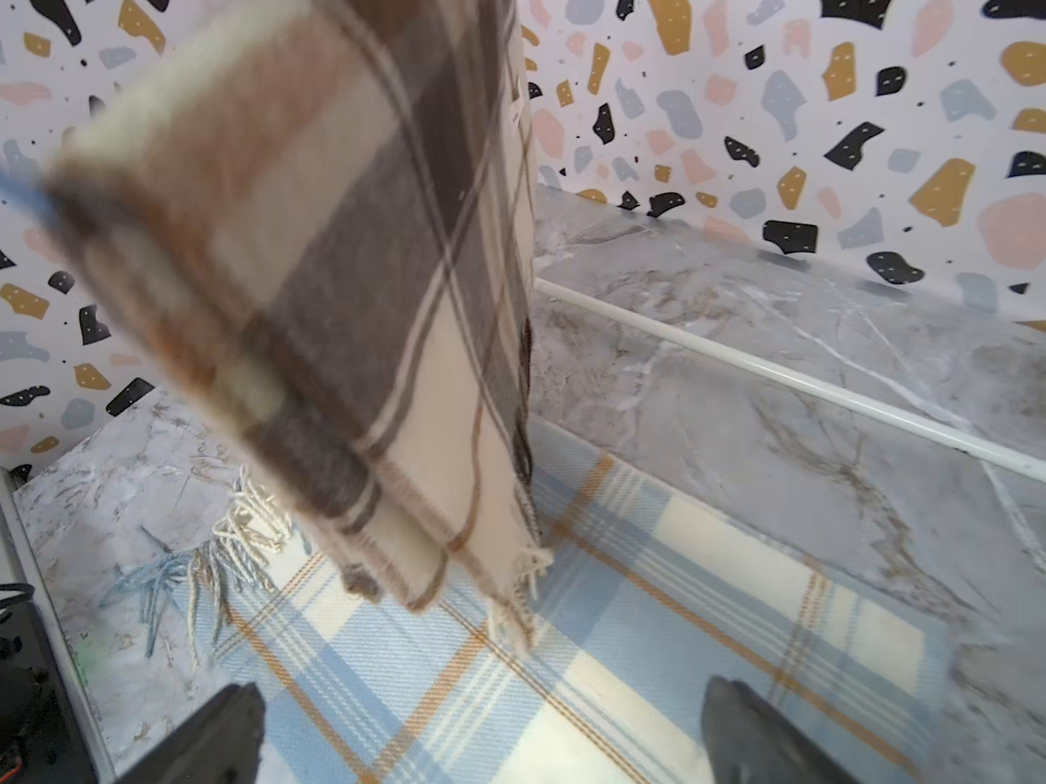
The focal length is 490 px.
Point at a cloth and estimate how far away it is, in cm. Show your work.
Location: (461, 753)
Opposite edges: (201, 642), (949, 646)
Size in pixels = √((949 − 201)² + (646 − 642)²) = 748 px
Real size ≈ 49.9 cm
Distance from the camera = focal length × real size ÷ size in pixels = 490 × 49.9 ÷ 748 = 32.7 cm
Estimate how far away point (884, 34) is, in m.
0.395
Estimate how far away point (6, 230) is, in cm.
49.1
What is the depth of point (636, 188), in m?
0.629
